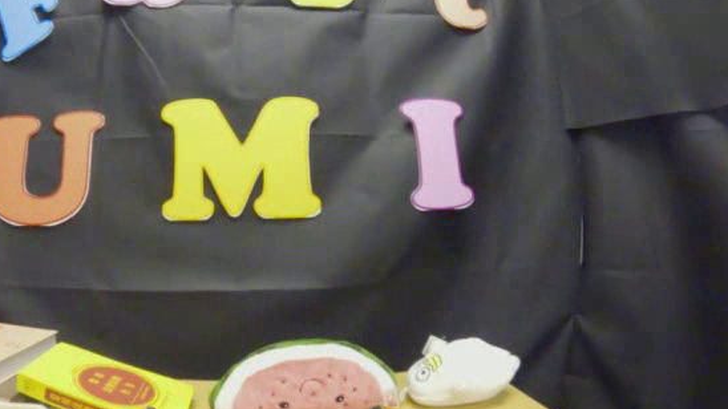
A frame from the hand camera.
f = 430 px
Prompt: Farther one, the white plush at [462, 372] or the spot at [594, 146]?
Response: The spot at [594, 146].

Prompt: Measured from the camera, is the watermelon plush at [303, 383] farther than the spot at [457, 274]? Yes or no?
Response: No.

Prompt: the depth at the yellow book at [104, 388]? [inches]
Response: 19.1 inches.

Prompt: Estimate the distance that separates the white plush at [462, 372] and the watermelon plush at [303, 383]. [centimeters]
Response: 26.0 centimeters.

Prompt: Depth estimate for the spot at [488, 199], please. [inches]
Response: 42.6 inches.

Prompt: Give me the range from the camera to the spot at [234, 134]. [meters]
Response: 0.939 meters.

